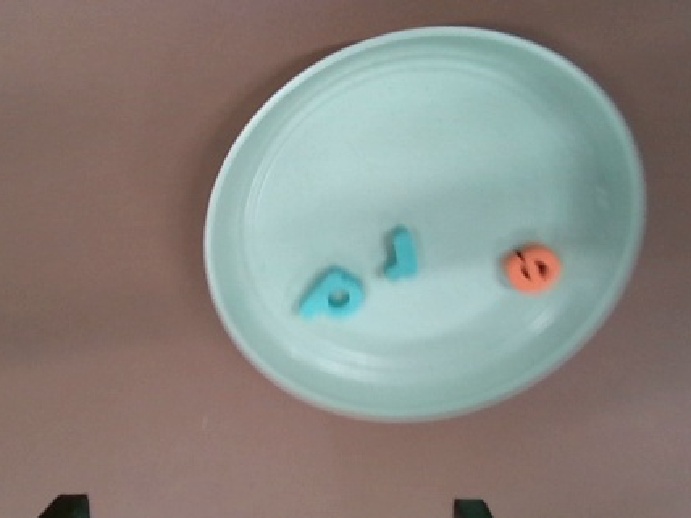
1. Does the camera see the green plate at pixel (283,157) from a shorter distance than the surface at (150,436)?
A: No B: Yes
B
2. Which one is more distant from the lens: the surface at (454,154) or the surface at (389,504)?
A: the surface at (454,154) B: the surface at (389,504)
B
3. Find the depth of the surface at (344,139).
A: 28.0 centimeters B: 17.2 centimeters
A
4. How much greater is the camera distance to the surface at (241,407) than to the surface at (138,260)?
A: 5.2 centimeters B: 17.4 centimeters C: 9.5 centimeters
A
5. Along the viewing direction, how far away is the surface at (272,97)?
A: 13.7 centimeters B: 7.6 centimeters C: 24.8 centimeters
C
